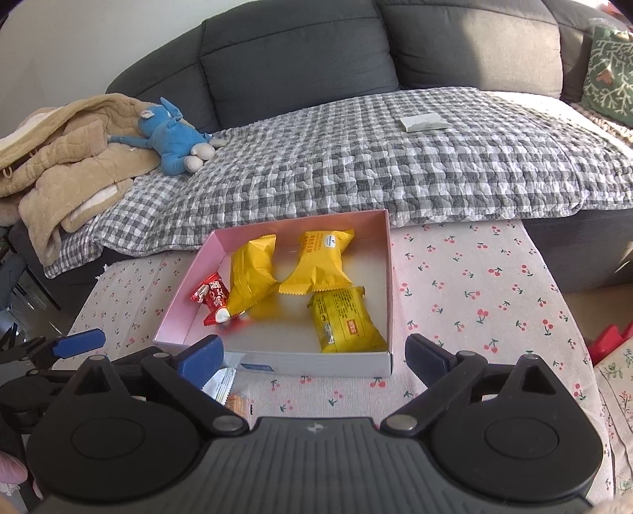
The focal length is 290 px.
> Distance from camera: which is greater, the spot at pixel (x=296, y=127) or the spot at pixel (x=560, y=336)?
the spot at pixel (x=296, y=127)
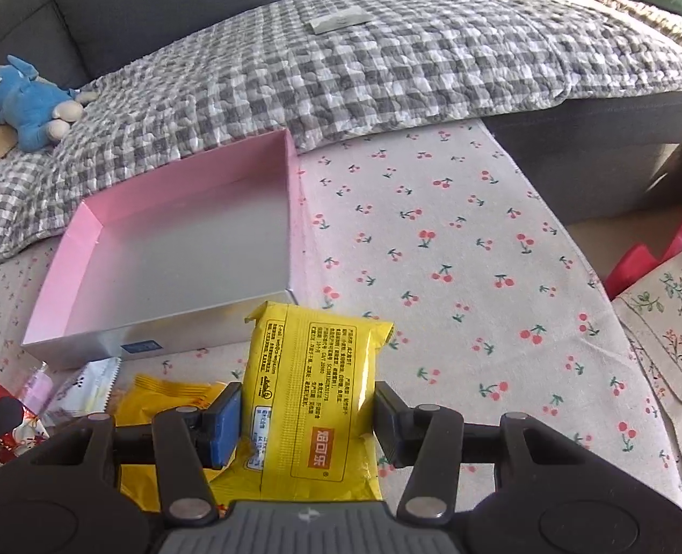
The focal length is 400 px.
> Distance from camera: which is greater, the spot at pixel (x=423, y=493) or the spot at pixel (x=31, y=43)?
the spot at pixel (x=31, y=43)
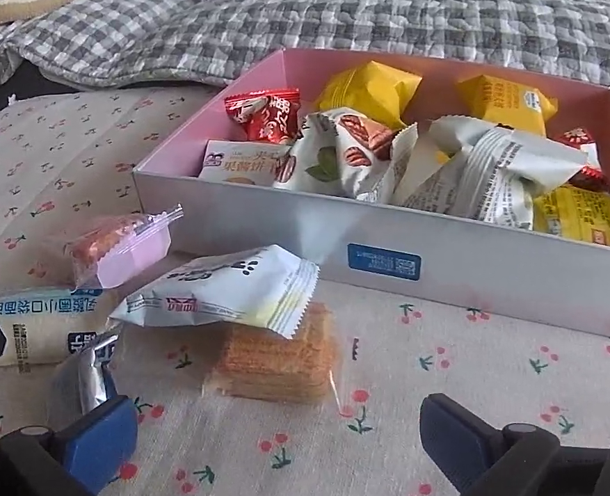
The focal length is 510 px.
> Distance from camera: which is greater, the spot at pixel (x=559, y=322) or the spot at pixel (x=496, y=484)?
the spot at pixel (x=559, y=322)
